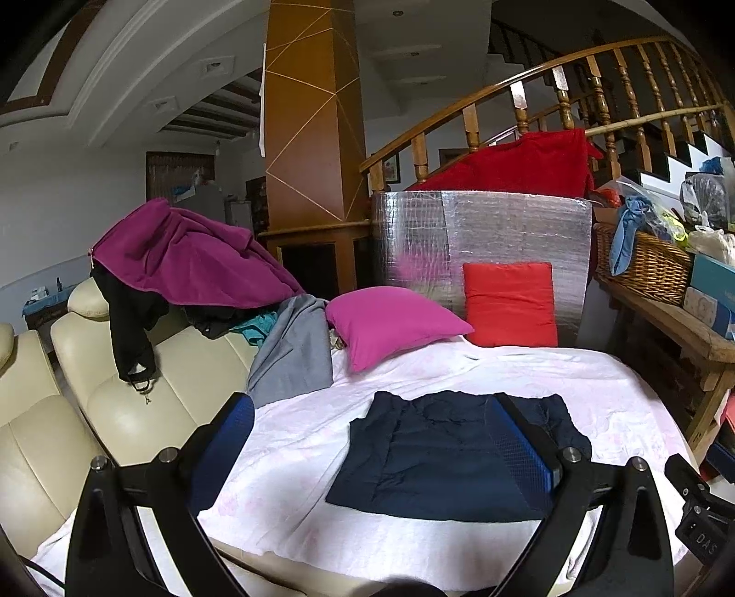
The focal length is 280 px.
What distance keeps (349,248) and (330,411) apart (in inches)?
26.16

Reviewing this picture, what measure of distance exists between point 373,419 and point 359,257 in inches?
30.78

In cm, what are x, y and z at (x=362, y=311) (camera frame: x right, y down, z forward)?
(-1.2, -0.9, 83.8)

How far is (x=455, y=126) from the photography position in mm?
3337

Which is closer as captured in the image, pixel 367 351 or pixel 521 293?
pixel 367 351

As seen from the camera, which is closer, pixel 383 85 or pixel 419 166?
pixel 419 166

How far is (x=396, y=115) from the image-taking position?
350.6 cm

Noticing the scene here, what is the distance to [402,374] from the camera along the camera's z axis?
2.687ft

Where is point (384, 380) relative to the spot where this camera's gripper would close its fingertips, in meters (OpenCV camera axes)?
(0.052, 0.160, 0.681)

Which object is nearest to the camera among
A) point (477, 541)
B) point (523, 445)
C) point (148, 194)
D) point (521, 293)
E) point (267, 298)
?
point (523, 445)

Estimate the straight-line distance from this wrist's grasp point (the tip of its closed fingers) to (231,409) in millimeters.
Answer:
63

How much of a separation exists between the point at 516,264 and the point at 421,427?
0.88m

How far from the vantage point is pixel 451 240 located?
1.15 m

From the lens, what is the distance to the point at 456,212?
43.03 inches

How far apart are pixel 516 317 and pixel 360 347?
0.63 metres

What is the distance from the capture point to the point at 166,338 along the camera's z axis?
0.64 m

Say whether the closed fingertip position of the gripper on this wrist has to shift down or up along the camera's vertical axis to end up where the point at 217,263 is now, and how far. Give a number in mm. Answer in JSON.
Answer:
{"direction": "up", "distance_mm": 172}

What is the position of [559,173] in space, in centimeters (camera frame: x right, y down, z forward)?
(81.6, -59.3, 87.4)

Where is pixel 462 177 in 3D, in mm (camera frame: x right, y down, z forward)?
(405, -575, 1038)

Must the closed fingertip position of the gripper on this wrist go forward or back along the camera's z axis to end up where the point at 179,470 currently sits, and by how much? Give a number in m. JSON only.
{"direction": "back", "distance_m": 0.071}

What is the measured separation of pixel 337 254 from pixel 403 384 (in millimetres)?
601

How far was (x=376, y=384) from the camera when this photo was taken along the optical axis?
792mm

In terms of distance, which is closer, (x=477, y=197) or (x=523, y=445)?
(x=523, y=445)

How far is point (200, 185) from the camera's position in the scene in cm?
338.5

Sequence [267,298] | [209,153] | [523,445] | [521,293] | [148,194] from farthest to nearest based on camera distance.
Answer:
[209,153]
[148,194]
[521,293]
[267,298]
[523,445]

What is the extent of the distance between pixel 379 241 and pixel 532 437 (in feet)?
4.02

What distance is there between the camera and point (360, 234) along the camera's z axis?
1.17 metres
